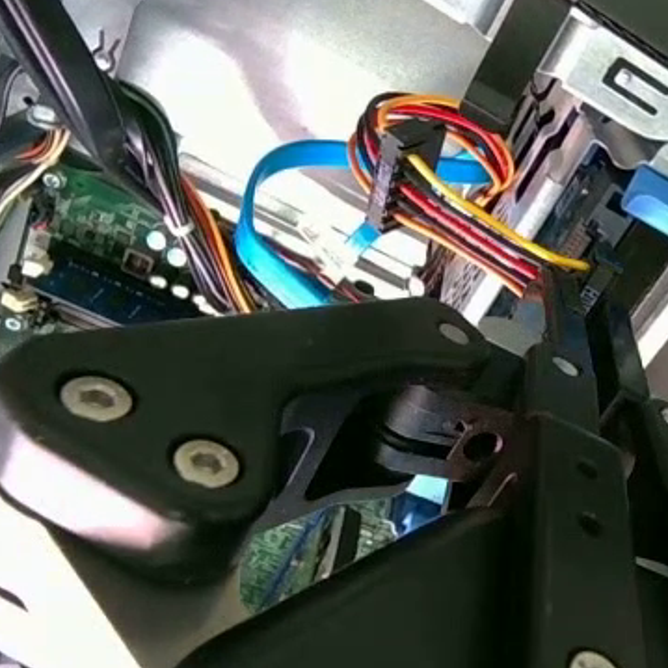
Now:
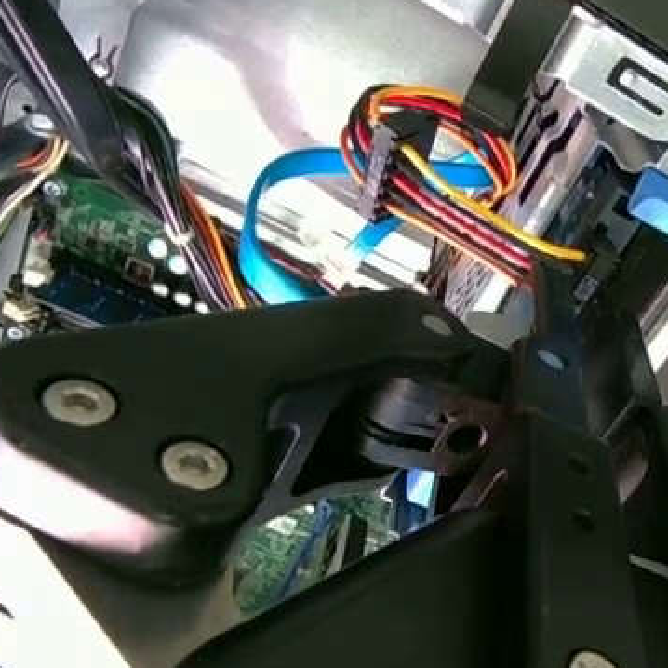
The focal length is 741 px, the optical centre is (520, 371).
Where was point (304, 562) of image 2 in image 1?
[298, 554]
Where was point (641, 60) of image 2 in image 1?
[635, 61]
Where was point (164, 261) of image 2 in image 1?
[163, 253]
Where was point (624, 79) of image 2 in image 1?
[619, 79]
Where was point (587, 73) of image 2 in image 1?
[583, 73]
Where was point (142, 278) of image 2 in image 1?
[140, 270]
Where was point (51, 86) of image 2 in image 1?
[56, 78]
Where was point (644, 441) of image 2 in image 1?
[630, 435]
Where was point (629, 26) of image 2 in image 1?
[625, 28]
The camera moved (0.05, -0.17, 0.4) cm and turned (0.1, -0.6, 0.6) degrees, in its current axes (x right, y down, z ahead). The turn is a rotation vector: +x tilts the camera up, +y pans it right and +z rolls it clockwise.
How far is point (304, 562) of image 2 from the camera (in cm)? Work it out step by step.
In image 1: (298, 554)
Lens distortion: small
With the camera's turn undone = (298, 554) rotated by (-0.1, 0.6, -0.6) degrees = (308, 557)
Shift in y = 557 - 562 = -5 px, too small to triangulate
Estimated depth: about 37.4 cm
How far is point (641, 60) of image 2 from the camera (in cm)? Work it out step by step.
In image 1: (635, 61)
Lens distortion: small
With the camera's turn undone = (635, 61) rotated by (-0.1, 0.6, -0.6) degrees = (640, 61)
Shift in x = 640 - 641 = -1 px, too small to triangulate
Estimated depth: about 12.3 cm
